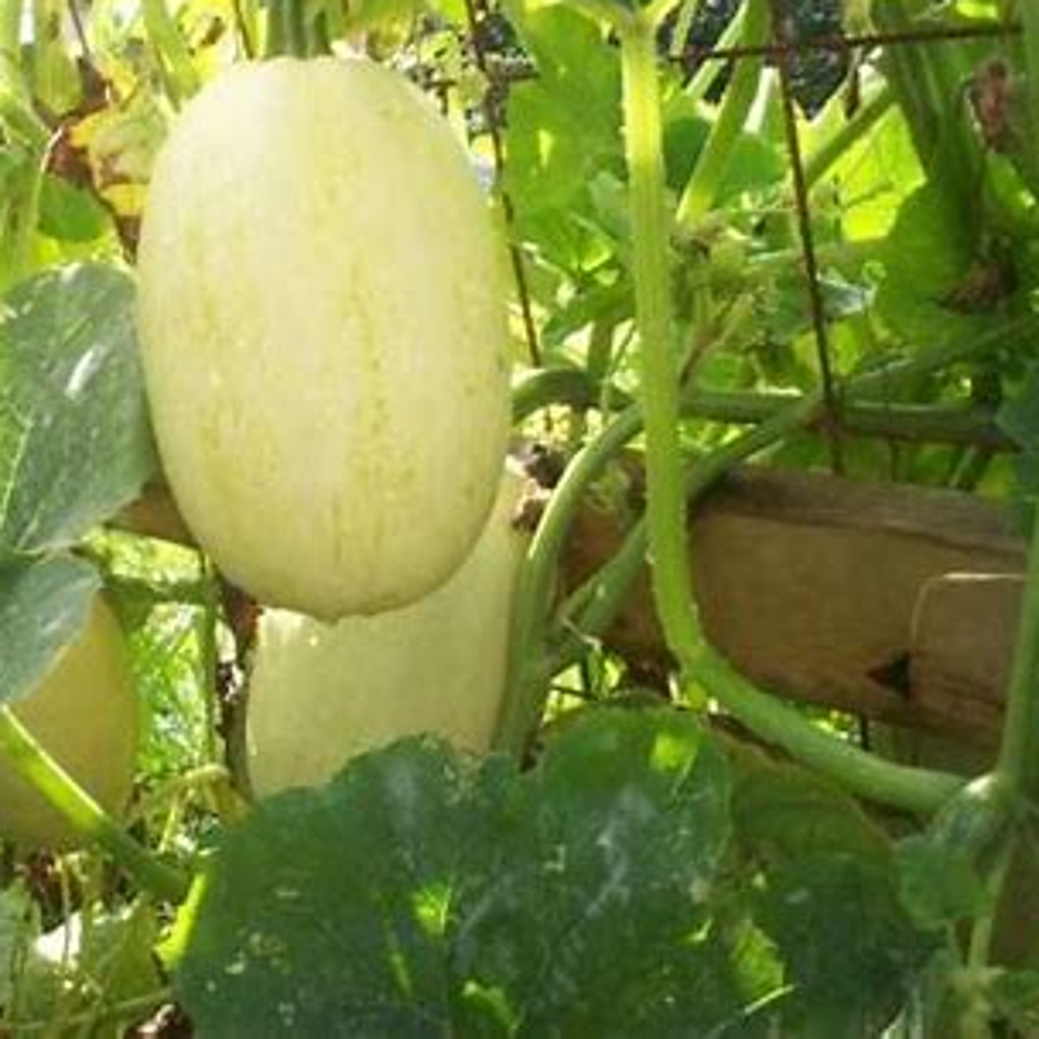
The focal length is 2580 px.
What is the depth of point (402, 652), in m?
1.080
